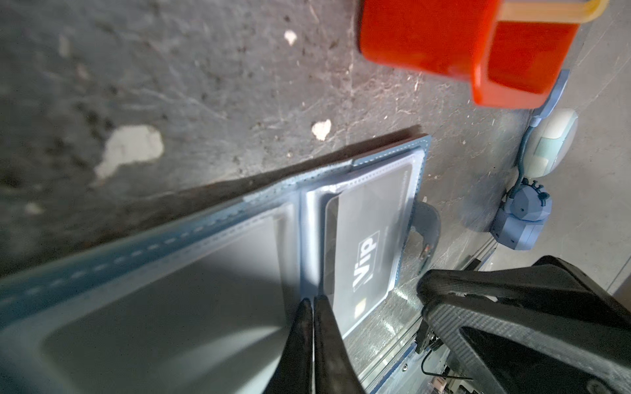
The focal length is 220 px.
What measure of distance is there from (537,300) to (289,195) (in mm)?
141

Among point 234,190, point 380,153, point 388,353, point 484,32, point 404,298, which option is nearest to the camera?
point 484,32

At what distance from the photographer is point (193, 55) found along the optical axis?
0.155 feet

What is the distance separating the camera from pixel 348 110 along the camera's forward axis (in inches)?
3.19

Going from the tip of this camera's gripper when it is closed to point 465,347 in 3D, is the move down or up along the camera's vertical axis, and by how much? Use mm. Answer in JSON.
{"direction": "down", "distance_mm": 22}

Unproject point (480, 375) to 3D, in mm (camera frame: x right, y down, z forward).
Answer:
(81, 86, 108)

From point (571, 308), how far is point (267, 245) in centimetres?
15.9

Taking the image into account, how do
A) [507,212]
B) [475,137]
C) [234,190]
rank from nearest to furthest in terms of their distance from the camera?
1. [234,190]
2. [475,137]
3. [507,212]

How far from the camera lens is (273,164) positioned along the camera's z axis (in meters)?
0.069

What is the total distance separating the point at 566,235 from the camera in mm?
459

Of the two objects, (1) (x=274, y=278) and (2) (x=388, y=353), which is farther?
(2) (x=388, y=353)

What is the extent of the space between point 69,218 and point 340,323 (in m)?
0.113

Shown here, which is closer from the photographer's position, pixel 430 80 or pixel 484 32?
pixel 484 32

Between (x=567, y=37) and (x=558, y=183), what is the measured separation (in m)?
0.550

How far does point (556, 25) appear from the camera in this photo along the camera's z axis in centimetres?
8.8

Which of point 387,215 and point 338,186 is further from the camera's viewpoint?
point 387,215

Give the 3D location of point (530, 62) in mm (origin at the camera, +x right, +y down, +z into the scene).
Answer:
(94, -50, 95)

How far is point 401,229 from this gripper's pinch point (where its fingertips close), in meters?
0.066

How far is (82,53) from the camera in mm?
38

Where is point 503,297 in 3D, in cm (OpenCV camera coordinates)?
(10.2, 5.7, 11.9)

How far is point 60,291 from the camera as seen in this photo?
0.147 feet

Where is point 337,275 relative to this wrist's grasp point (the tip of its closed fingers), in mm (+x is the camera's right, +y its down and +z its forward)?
(11, -14, 4)

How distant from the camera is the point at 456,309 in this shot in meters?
0.100

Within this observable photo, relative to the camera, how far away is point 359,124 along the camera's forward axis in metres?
0.087

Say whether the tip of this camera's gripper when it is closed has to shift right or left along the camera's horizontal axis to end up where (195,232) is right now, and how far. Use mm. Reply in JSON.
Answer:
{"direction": "left", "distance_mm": 30}

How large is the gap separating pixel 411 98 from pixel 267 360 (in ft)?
0.412

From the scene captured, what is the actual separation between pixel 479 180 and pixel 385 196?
193mm
